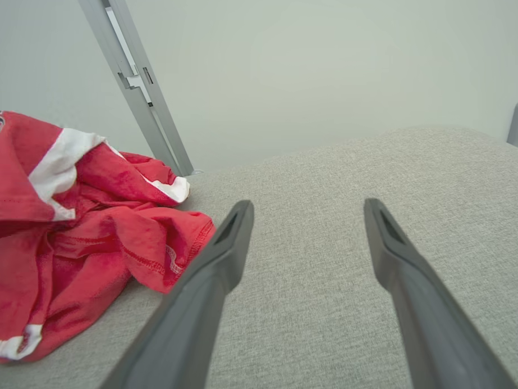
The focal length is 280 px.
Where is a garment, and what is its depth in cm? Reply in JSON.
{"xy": [27, 306], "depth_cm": 18.7}
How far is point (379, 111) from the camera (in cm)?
71.2
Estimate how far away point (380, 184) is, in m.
0.30
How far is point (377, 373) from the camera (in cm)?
15.4
